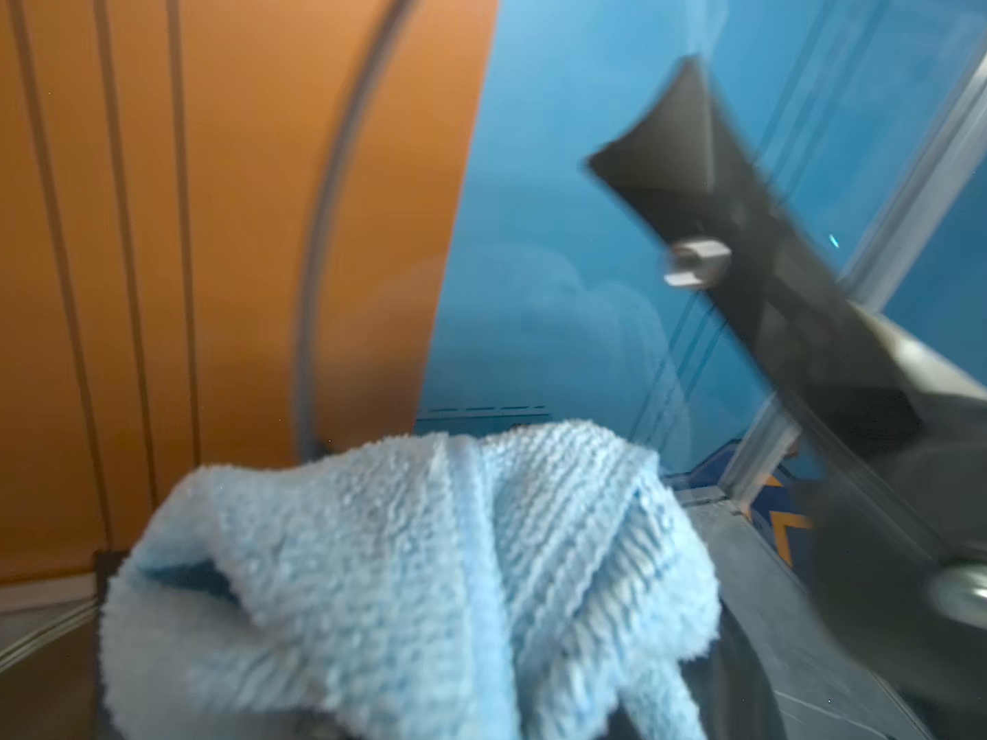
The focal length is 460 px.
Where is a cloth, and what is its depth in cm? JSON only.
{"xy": [412, 585], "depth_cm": 5.9}
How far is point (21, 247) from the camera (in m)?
0.307
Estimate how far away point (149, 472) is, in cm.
42.0
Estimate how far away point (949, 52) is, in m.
0.524
